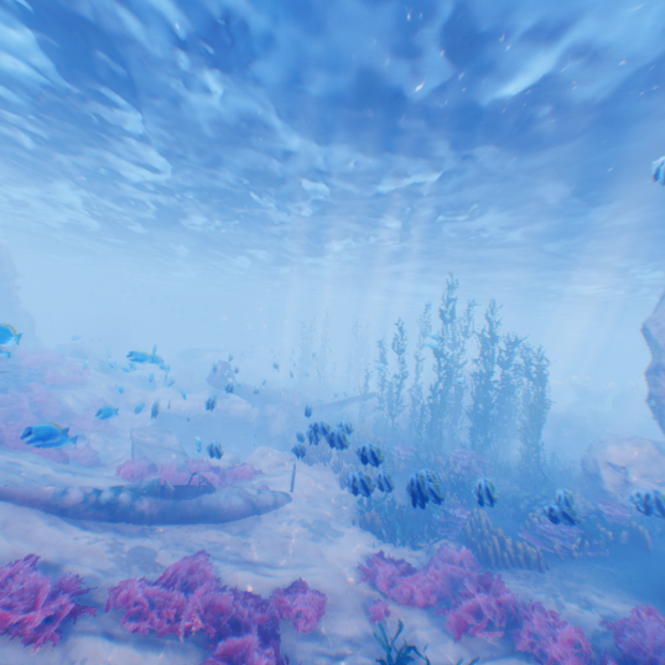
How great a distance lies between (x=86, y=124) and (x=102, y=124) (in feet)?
2.44

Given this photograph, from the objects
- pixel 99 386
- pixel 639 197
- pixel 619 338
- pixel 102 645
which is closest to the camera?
pixel 102 645

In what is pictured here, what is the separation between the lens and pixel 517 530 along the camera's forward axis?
12.0 metres

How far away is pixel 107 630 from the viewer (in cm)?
592

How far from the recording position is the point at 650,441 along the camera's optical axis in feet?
46.1

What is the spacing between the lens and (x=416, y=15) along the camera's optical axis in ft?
29.1

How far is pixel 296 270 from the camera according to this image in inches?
1659

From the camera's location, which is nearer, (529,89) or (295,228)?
(529,89)

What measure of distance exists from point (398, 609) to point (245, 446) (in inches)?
712

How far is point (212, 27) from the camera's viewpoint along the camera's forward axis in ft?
31.8

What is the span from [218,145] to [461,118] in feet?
30.4

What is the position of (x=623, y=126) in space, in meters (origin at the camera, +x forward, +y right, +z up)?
(12.20, 8.58, 6.10)

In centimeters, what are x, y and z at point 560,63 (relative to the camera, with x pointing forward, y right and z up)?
(993, 551, 654)

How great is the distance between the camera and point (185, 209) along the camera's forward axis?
24.9 meters

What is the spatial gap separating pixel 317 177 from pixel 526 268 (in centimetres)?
1965

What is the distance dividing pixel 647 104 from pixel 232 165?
1454 cm

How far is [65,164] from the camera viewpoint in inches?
762

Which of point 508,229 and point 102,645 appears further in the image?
point 508,229

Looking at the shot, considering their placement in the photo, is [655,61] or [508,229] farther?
[508,229]

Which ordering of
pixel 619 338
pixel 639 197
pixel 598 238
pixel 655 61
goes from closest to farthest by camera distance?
1. pixel 655 61
2. pixel 639 197
3. pixel 598 238
4. pixel 619 338

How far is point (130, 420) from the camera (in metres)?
22.7

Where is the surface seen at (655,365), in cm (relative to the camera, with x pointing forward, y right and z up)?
(1400, 1090, -112)

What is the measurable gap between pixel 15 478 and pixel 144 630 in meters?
5.56
